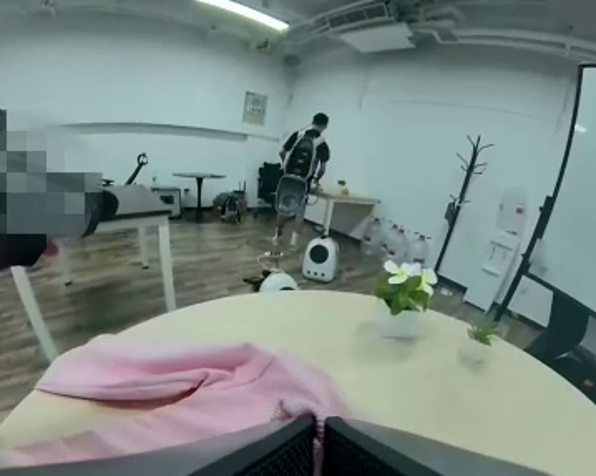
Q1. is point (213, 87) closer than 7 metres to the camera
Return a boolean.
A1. True

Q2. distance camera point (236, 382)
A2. Roughly 0.27 metres

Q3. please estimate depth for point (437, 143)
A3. Roughly 2.76 metres

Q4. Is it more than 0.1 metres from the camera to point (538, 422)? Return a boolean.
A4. True

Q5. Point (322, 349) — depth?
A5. Roughly 0.37 metres

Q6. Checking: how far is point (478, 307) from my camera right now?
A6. Roughly 2.21 metres

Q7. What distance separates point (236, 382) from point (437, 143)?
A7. Roughly 3.31 metres

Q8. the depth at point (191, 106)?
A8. Roughly 3.96 metres

